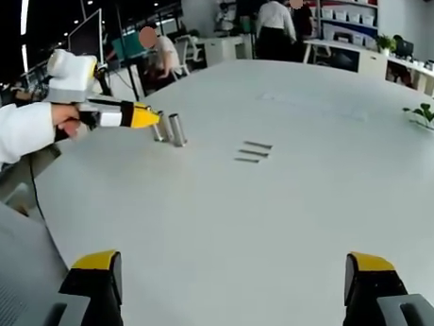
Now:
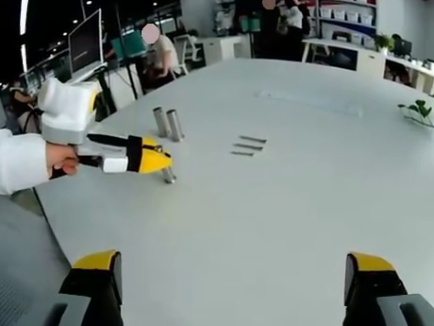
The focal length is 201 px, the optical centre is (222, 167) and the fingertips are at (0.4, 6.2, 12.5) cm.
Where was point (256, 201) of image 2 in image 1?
[262, 210]
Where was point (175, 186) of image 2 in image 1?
[177, 190]
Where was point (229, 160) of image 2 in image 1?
[233, 166]
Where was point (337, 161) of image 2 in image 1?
[342, 167]
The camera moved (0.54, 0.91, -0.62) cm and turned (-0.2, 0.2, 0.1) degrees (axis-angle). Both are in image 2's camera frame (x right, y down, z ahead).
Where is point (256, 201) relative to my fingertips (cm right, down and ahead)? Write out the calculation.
Match in image 1: (262, 210)
Lens distortion: small
Corrected for the turn = (262, 210) rotated by (0.2, -0.2, -0.1) degrees = (261, 209)
Disparity in y = 209 - 201 = 8 px, too small to triangulate
Depth ~ 25.5 cm
Right of the camera ~ 4.3 cm
Down from the camera ~ 4.5 cm
Offset = (right, down, depth) - fingertips = (4.3, 4.5, 25.5) - (0.4, 6.2, 12.5) = (3.9, -1.7, 13.0) cm
Would the fingertips close on that exact spot? no
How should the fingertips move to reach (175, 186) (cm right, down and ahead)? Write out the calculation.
Match in image 1: (177, 190)
Lens distortion: small
Corrected for the turn = (177, 190) rotated by (0.2, -0.2, -0.1) degrees = (176, 189)
Disparity in y = 189 - 186 = 3 px, too small to triangulate
Depth ~ 29.6 cm
Right of the camera ~ -7.2 cm
Down from the camera ~ 2.9 cm
Offset = (right, down, depth) - fingertips = (-7.2, 2.9, 29.6) - (0.4, 6.2, 12.5) = (-7.6, -3.3, 17.1) cm
Would the fingertips close on that exact spot? no
